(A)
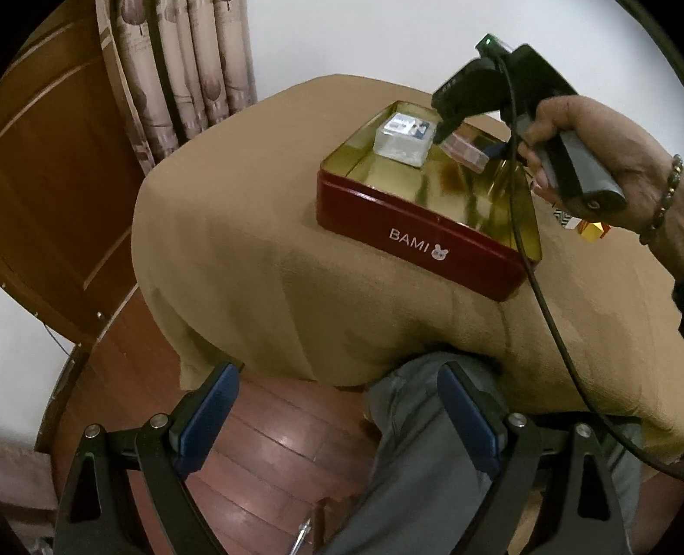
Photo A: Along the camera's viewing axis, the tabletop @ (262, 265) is 23.4 cm out.
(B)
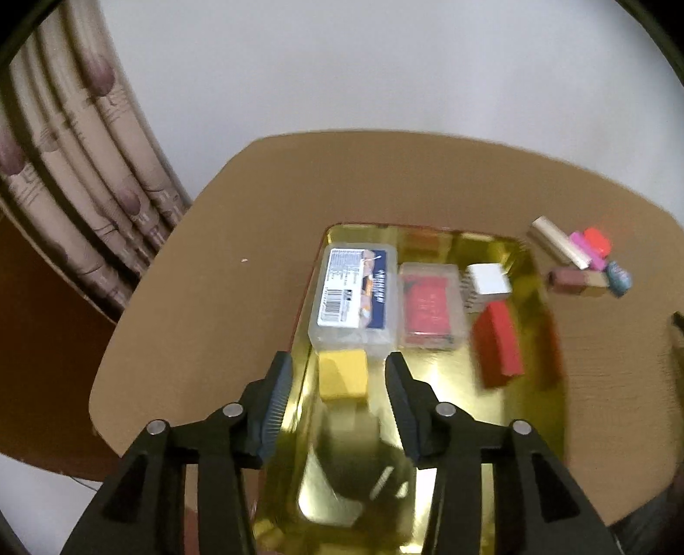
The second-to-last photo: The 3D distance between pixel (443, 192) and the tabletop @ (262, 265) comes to 19.8 cm.
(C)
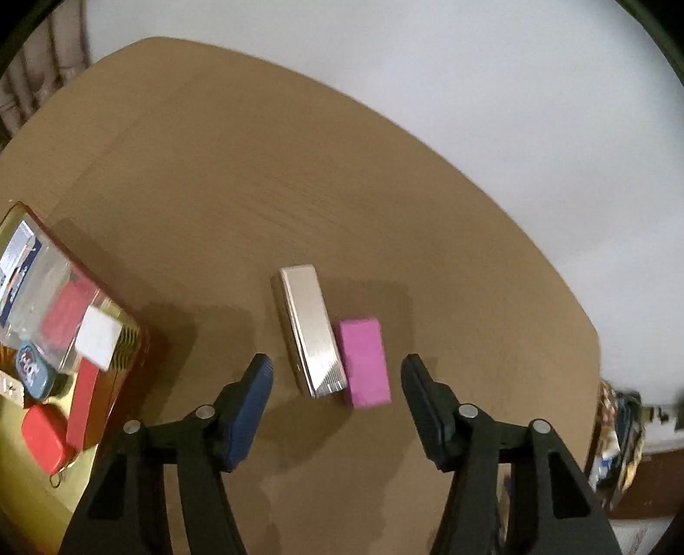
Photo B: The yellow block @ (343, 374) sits 15.8 cm from the camera.
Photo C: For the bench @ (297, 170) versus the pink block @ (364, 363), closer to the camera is the pink block.
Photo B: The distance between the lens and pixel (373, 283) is 19.3 cm.
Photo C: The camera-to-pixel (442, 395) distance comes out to 7.7 cm.
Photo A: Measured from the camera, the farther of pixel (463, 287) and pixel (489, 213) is pixel (489, 213).
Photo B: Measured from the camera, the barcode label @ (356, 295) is 18.8 cm away.
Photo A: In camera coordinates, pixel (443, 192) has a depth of 25.9 cm.
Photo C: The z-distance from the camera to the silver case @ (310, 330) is 15.3 cm.
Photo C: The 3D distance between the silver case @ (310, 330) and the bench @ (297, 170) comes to 14.0 cm.
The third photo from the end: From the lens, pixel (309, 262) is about 20.8 cm away.
